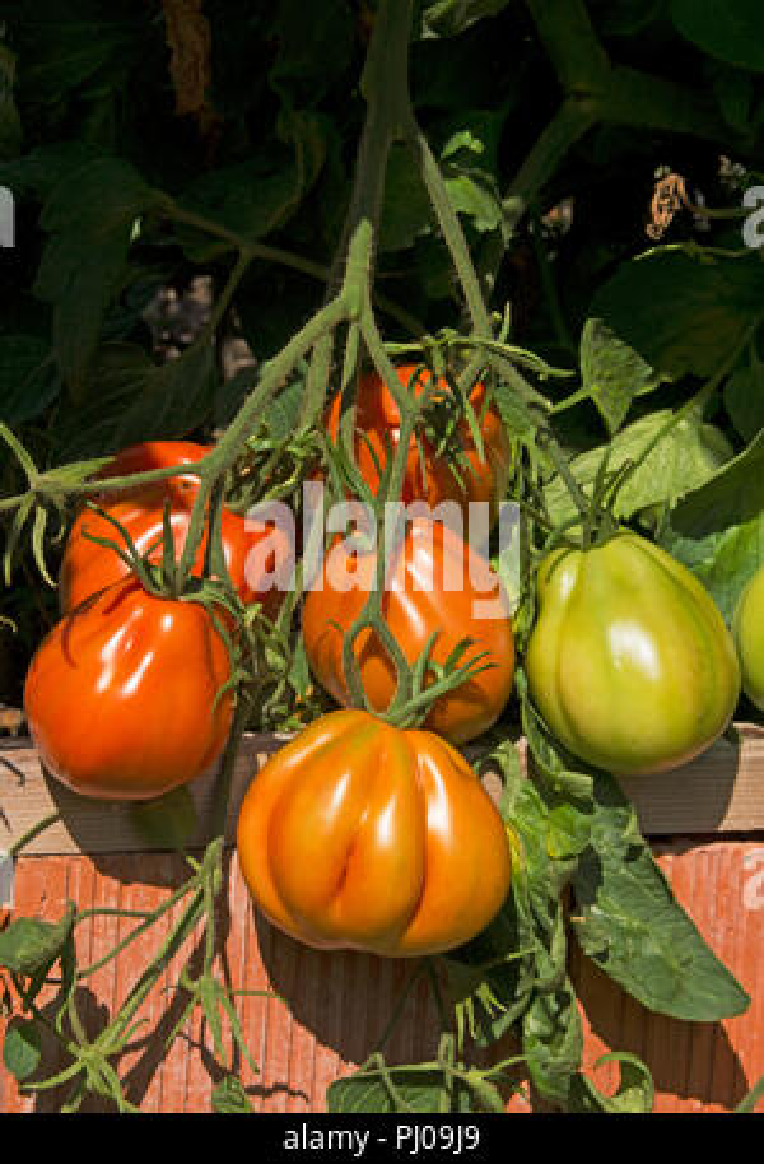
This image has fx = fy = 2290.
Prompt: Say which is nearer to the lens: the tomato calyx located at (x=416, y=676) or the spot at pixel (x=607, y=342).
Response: tomato calyx located at (x=416, y=676)

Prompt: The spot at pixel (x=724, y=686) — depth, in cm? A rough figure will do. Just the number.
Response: 76

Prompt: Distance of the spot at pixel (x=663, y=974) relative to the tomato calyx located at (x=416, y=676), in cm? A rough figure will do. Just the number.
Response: 14

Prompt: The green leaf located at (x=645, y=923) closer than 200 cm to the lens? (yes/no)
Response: Yes.

